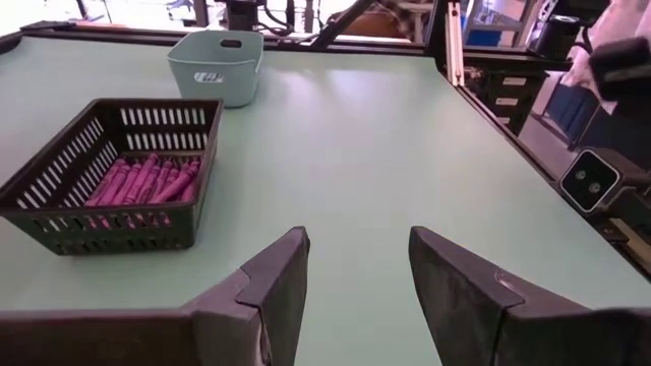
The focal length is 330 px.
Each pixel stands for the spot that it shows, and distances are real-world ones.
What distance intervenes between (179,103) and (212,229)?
0.122 m

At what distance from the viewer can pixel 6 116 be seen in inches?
14.35

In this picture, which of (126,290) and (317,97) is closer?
(126,290)

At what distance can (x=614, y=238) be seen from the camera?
27.2 centimetres

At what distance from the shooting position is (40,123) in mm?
359

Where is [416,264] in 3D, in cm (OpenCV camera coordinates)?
(2.6, 2.4, 9.9)

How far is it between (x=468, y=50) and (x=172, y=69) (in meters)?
0.534

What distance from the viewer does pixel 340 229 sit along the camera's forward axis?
27.1cm

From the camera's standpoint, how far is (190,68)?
14.91 inches

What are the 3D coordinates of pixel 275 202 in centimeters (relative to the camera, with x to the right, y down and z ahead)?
(-4.7, 1.4, 29.1)

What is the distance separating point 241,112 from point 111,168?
0.179m

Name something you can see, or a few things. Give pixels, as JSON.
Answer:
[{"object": "black mesh bin", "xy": [61, 229]}]

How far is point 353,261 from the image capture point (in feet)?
0.797

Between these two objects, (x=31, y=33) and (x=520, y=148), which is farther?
(x=31, y=33)

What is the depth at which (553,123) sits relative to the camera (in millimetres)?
2345

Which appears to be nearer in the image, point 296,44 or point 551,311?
point 551,311

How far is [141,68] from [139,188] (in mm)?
345

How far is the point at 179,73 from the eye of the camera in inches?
15.12
